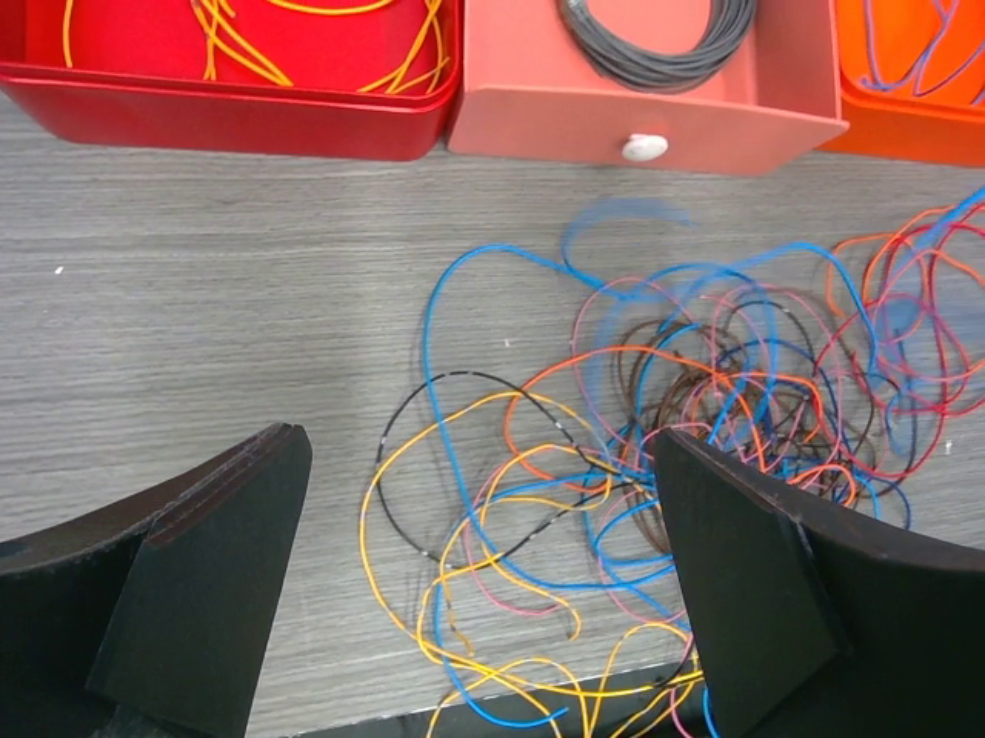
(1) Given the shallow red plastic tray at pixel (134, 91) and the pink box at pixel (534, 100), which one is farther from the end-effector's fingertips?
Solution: shallow red plastic tray
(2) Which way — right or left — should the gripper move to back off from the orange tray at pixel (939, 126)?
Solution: left
